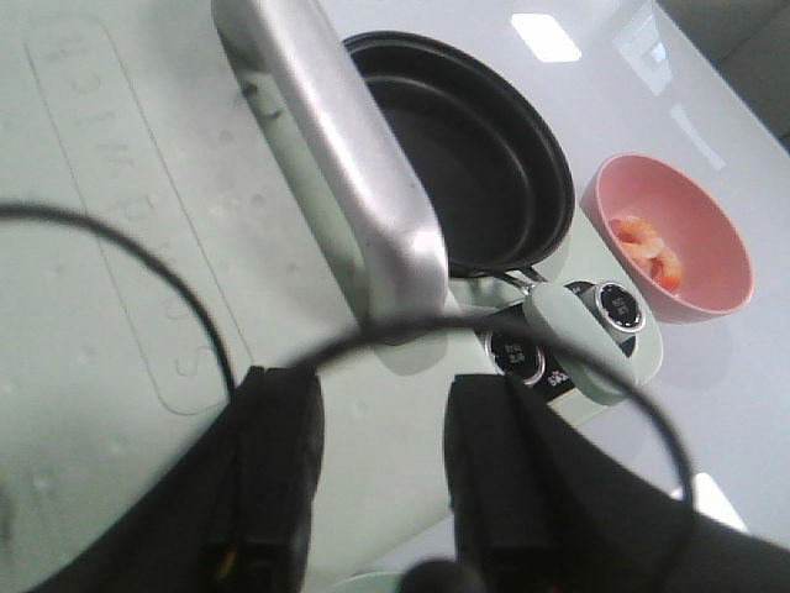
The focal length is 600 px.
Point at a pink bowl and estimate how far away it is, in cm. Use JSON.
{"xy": [632, 184], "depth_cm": 46.0}
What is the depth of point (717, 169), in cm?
62.7
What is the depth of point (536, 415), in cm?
9.3
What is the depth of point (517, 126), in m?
0.387
